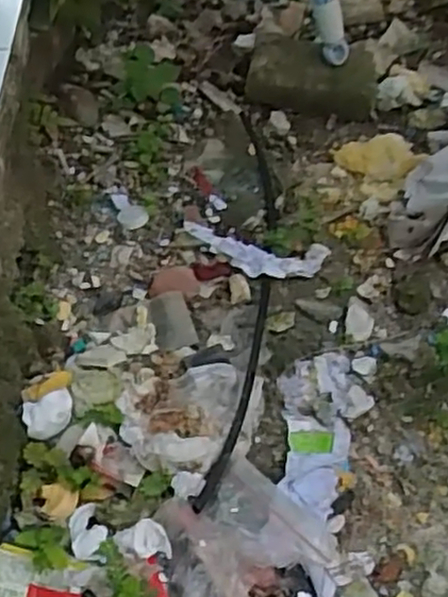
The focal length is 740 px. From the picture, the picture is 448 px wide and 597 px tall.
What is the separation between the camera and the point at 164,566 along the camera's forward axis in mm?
523

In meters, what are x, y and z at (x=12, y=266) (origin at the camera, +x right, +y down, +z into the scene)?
(-0.184, -0.028, 0.633)

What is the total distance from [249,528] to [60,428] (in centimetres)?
17.5

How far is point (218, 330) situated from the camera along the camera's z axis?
2.273 feet

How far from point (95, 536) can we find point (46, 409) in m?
0.115

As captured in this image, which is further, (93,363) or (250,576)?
(93,363)

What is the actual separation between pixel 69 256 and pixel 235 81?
0.348 meters

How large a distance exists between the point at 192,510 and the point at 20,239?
0.282 metres

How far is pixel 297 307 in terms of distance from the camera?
72.5 centimetres

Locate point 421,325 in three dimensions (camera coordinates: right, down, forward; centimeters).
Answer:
(19.2, 2.7, 72.3)

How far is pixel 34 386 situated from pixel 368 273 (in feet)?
1.139

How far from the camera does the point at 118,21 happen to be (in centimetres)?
99.6

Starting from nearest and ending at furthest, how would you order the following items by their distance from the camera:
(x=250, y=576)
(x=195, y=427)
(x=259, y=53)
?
(x=250, y=576) → (x=195, y=427) → (x=259, y=53)

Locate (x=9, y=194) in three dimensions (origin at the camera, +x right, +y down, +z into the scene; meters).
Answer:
(-0.188, -0.090, 0.641)

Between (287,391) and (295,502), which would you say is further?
(287,391)

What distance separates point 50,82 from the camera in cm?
88.0

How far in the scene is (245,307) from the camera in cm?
71.0

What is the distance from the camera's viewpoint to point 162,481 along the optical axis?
1.853 ft

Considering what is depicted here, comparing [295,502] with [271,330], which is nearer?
[295,502]

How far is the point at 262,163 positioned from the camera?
0.836m

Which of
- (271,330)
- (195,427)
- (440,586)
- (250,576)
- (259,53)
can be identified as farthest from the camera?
(259,53)

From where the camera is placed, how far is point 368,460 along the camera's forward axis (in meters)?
0.625
